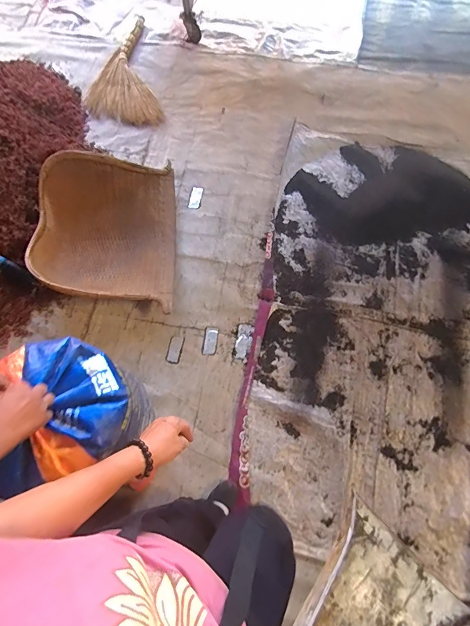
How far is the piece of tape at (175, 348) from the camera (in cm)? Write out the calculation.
Edge pixels: (178, 335), (171, 364)
Physical span ≈ 11.5 cm
Span in the image = √((178 - 171)² + (364 - 335)²) = 30 px
Focal length ≈ 350 px
Depth = focal length · physical span / span in the image = 350 · 11.5 / 30 = 134.2 cm
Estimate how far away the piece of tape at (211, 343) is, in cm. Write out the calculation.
Edge pixels: (212, 327), (208, 355)
Physical span ≈ 11.2 cm
Span in the image = √((212 - 208)² + (355 - 327)²) = 28 px
Depth = focal length · physical span / span in the image = 350 · 11.2 / 28 = 140.0 cm
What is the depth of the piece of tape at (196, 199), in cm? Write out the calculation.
Edge pixels: (198, 187), (193, 209)
Physical span ≈ 10.6 cm
Span in the image = √((198 - 193)² + (209 - 187)²) = 23 px
Depth = focal length · physical span / span in the image = 350 · 10.6 / 23 = 161.3 cm
